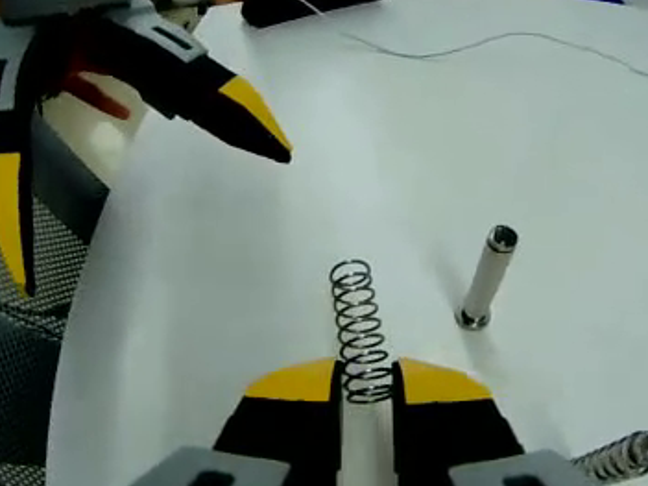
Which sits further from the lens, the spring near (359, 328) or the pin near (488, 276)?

spring

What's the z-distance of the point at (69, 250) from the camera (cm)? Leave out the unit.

24.3

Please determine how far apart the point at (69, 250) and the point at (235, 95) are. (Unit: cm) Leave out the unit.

18.0

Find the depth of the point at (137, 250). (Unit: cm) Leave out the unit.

22.0

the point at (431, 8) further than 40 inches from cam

no

